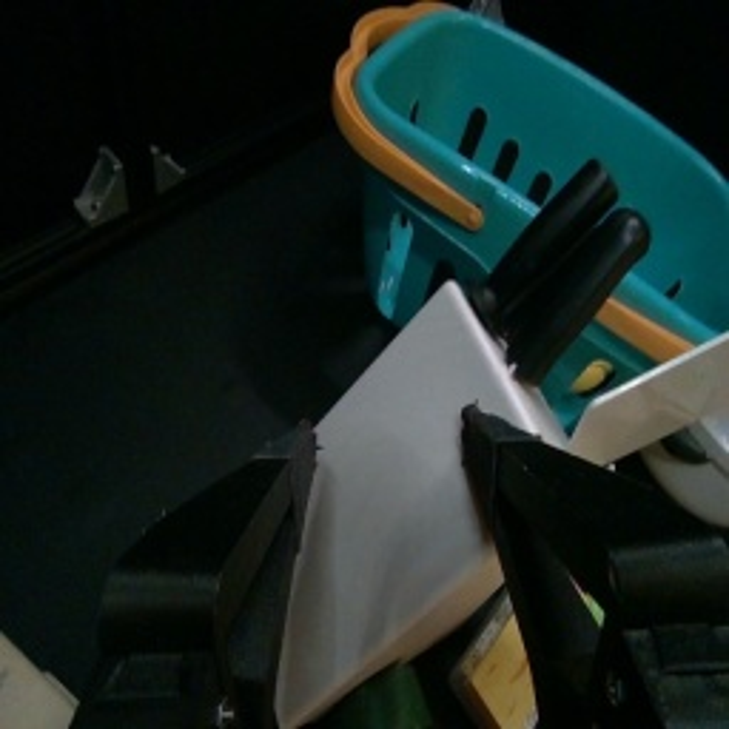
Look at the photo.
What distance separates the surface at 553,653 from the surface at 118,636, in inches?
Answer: ~3.5 in
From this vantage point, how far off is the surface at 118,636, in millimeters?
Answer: ~70 mm
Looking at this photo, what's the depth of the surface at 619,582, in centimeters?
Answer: ~6.9 cm
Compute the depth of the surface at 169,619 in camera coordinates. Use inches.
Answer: ~2.8 in
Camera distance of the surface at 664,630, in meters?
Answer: ~0.069 m
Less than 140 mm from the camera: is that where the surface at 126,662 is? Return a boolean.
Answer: True
